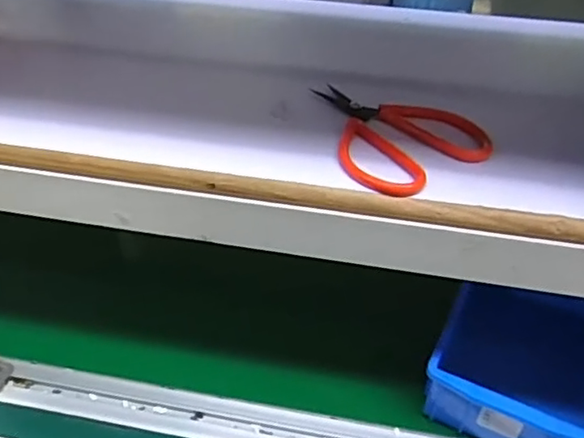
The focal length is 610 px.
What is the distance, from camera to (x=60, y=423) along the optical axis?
0.480 m

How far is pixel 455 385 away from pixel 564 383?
161 mm

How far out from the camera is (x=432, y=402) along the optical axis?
19.87 inches

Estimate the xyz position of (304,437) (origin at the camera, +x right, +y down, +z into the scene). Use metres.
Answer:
(0.009, 0.174, 0.493)

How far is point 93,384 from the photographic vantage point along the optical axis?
51.6 cm

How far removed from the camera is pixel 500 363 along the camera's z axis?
0.611 metres

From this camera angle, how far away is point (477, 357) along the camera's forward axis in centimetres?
61.8

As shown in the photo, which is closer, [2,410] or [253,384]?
[2,410]

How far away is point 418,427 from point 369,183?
254 millimetres

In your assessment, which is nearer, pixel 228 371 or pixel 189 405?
pixel 189 405

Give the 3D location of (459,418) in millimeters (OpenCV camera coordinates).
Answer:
(132, 157, 495)

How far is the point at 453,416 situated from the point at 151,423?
0.240 metres

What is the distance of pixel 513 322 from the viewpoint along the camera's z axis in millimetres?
602

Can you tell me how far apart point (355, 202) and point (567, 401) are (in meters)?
0.338

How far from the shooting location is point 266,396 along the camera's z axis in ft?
2.035

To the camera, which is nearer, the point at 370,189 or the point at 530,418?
the point at 370,189

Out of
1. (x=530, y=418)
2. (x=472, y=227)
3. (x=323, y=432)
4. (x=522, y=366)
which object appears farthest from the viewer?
(x=522, y=366)

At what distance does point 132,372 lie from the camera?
645mm

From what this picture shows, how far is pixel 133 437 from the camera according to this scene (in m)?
0.475

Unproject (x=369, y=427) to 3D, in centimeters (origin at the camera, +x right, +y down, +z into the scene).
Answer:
(6.2, 16.6, 49.8)

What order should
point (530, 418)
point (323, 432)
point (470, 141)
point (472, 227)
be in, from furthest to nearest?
point (323, 432), point (530, 418), point (470, 141), point (472, 227)

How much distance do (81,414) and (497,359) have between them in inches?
15.37

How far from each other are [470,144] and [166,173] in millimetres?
196
